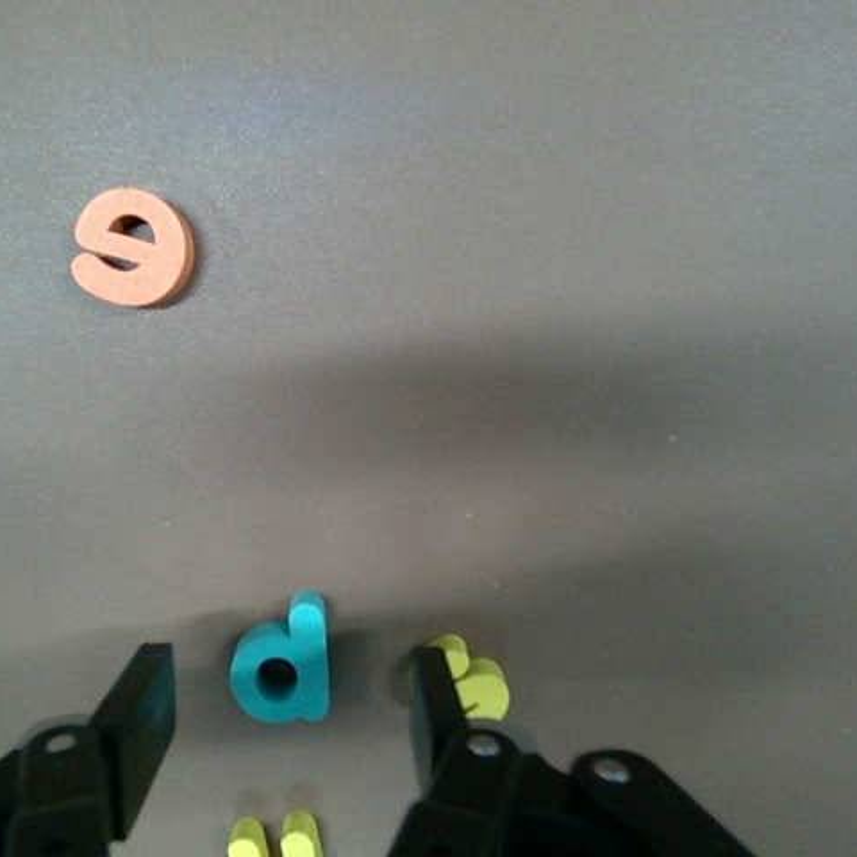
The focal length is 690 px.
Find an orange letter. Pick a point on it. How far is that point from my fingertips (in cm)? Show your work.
Where the fingertips would meet: at (296, 682), depth ≈ 16.4 cm
Orange letter: at (131, 247), depth ≈ 15.2 cm
Ahead = object depth − fingertip depth = 15.2 − 16.4 = -1.2 cm
Right of the fingertips ≈ -3.6 cm
Down from the fingertips ≈ -10.0 cm
Distance = √(ahead² + right² + down²) = √((-1.2)² + (-3.6)² + (-10.0)²) = 10.7 cm
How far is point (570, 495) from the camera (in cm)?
16.8
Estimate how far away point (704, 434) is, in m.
0.164
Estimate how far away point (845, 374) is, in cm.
16.0
